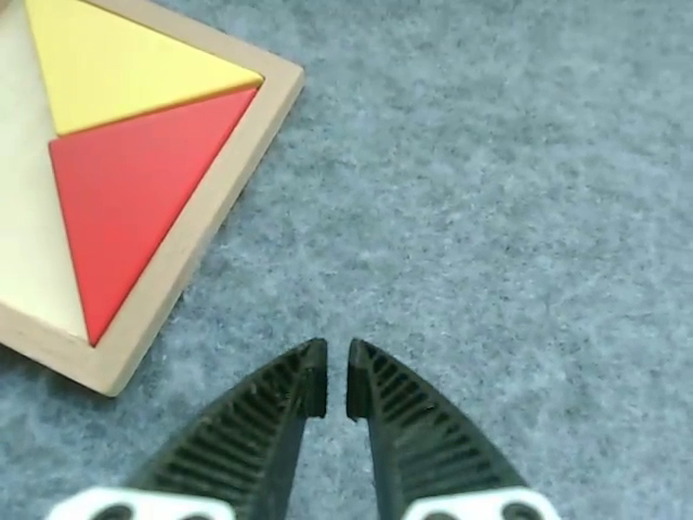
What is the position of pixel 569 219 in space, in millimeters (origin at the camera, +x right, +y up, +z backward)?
(72, 14, -168)

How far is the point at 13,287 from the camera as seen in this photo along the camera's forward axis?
14.7 centimetres

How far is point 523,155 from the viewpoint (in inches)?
6.86

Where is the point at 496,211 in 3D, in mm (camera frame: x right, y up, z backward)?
(47, 17, -167)

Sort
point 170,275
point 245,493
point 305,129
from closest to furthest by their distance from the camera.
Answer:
1. point 245,493
2. point 170,275
3. point 305,129

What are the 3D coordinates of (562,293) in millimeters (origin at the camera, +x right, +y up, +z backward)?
(66, -11, -160)

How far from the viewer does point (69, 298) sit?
0.147 meters

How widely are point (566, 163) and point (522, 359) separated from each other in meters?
0.073

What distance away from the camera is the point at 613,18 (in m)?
0.195

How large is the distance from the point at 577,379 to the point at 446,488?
0.290 ft

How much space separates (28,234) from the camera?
153 millimetres

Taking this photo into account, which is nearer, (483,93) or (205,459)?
(205,459)

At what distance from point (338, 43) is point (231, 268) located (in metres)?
0.094

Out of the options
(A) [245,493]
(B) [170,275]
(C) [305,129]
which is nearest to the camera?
(A) [245,493]

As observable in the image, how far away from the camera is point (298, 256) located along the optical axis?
158mm

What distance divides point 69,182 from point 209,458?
0.108 meters

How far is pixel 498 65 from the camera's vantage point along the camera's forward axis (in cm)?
18.5

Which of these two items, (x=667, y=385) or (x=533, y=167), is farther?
(x=533, y=167)

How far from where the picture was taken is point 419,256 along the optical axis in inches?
6.32

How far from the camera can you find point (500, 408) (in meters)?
0.148

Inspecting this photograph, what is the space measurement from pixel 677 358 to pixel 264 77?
0.534ft

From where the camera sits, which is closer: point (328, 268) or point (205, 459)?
point (205, 459)

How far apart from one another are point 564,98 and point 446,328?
0.326 feet
